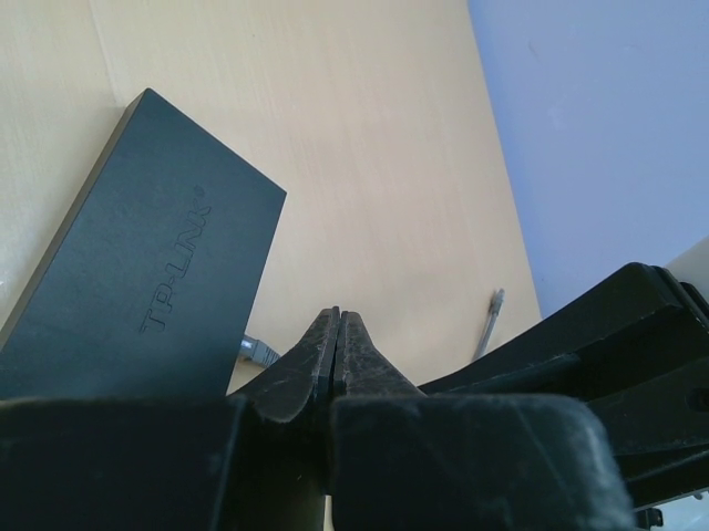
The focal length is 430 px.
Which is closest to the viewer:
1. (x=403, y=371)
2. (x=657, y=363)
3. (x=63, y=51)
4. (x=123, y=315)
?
(x=657, y=363)

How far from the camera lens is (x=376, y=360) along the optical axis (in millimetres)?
98

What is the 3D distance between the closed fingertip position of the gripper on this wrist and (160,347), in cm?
10.6

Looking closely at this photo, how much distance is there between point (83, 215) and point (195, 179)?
0.200 ft

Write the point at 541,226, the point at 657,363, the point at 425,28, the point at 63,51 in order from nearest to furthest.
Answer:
1. the point at 657,363
2. the point at 63,51
3. the point at 425,28
4. the point at 541,226

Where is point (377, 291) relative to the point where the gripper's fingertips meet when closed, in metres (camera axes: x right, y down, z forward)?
(0.023, 0.001, 0.233)

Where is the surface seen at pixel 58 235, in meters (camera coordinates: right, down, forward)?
(-0.134, -0.016, 0.192)

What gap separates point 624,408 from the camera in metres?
0.139

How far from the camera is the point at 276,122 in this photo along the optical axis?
320mm

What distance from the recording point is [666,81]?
22.64 inches

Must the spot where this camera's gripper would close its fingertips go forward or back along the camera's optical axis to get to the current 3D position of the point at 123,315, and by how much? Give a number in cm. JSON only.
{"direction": "forward", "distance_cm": 4.5}

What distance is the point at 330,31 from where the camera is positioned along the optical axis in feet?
1.287

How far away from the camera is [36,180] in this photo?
19.7cm

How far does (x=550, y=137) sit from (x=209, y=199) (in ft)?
1.965

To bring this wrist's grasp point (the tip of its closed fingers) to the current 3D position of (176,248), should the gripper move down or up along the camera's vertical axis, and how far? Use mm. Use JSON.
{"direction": "up", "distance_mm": 28}

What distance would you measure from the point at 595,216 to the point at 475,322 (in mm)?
295

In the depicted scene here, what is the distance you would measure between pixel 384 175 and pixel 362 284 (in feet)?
0.393

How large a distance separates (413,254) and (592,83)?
16.80 inches

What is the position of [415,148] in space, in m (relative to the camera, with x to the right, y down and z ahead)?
(0.065, -0.136, 0.478)

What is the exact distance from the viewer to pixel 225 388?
229 millimetres

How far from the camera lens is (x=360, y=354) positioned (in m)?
0.101

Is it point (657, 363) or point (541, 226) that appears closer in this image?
point (657, 363)

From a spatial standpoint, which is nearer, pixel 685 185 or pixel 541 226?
pixel 685 185

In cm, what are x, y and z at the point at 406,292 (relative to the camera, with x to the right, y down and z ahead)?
(4.6, 2.0, 41.7)

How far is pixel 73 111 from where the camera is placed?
0.214 meters

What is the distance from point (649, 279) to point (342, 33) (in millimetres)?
364
